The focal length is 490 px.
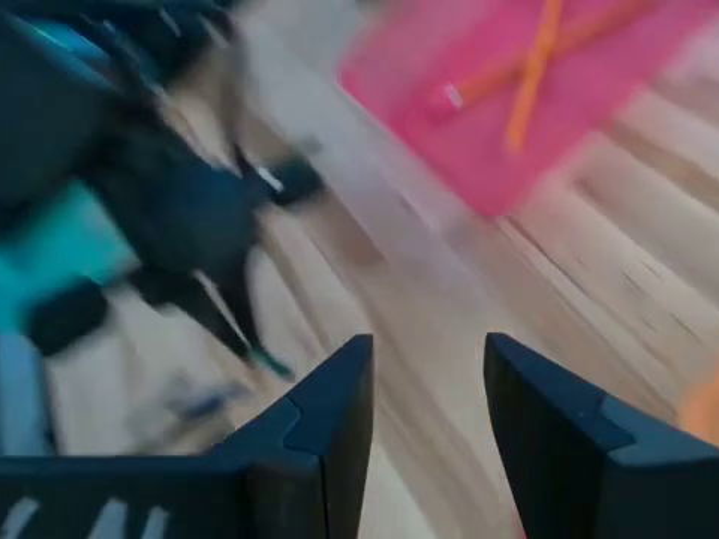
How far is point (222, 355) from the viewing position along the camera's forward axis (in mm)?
459

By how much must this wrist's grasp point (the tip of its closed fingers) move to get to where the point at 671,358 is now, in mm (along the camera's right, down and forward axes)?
(166, 33, 164)

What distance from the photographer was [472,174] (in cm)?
38.3

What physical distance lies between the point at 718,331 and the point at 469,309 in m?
0.151

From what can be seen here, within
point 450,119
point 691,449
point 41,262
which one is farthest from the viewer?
point 41,262

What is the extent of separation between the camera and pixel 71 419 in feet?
1.795

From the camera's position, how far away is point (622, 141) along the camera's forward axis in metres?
0.328

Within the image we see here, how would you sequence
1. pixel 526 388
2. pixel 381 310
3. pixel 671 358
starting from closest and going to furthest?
pixel 526 388 < pixel 671 358 < pixel 381 310

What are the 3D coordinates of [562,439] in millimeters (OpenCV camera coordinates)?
(29, 24, 68)

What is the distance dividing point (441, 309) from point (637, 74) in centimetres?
22.2

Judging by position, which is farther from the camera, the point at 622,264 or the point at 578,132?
the point at 578,132

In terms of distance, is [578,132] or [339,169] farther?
[339,169]

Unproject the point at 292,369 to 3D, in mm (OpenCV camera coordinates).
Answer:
(-55, 84, 412)

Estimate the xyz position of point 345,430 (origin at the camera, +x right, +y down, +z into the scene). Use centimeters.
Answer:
(-0.2, 2.3, 6.9)

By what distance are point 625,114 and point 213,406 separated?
1.349 feet

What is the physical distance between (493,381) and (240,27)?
0.659m

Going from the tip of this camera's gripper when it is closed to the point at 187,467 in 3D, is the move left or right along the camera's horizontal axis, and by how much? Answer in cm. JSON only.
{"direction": "left", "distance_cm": 3.0}

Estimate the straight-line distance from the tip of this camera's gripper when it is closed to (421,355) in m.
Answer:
0.253

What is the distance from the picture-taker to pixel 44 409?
580 mm

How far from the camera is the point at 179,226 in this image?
247 millimetres

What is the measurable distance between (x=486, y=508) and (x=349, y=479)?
0.872ft

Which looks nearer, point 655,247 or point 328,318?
point 655,247

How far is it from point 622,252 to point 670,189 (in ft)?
0.168

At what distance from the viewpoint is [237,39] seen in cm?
62.8

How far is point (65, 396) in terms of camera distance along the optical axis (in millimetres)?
567

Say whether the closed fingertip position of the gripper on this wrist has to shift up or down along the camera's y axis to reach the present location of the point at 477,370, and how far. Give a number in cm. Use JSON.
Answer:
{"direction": "down", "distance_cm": 5.1}

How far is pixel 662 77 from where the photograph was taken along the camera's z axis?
0.328m
